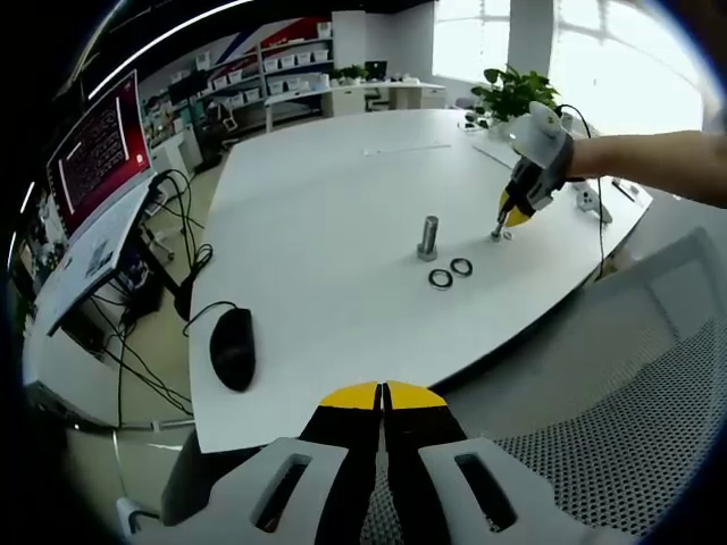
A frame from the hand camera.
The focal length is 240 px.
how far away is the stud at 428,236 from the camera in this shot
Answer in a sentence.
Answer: The picture puts the stud at 428,236 at a depth of 33.9 cm.
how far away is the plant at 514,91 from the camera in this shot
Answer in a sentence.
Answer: The picture puts the plant at 514,91 at a depth of 64.0 cm.
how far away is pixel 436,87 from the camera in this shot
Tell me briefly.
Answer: The picture puts pixel 436,87 at a depth of 268.6 cm.
